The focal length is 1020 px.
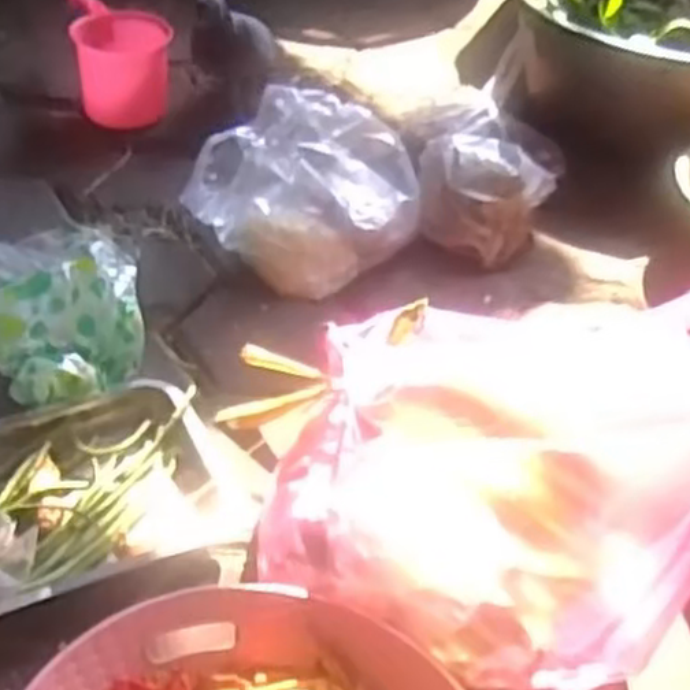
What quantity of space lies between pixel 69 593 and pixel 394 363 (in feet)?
1.162

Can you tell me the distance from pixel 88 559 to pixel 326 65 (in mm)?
957

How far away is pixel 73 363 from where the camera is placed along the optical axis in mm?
908

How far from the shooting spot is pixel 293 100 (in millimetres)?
1117

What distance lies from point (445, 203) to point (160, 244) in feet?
1.094

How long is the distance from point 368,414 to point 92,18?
0.773m

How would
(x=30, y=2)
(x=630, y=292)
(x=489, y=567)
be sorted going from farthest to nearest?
(x=30, y=2) > (x=630, y=292) > (x=489, y=567)

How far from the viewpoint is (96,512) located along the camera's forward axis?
862mm

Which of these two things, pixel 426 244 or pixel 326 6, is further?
pixel 326 6

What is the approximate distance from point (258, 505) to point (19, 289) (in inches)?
12.21

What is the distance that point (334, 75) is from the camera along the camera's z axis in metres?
1.552

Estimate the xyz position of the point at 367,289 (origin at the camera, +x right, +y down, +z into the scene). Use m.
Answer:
(0.025, -0.063, 1.169)

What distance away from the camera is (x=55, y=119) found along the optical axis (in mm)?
1352

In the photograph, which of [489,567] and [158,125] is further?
[158,125]

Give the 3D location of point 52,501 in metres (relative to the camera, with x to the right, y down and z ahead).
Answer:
(-0.250, 0.134, 0.858)

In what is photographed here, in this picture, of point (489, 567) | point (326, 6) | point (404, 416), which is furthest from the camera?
point (326, 6)

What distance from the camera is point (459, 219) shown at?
46.97 inches

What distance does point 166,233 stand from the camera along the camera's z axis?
1.205 meters

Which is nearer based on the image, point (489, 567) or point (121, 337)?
point (489, 567)

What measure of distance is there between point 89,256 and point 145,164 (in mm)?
308

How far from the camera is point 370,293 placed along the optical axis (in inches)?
45.58

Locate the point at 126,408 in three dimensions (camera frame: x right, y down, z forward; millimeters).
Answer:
(-206, 60, 953)

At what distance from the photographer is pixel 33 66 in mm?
1444
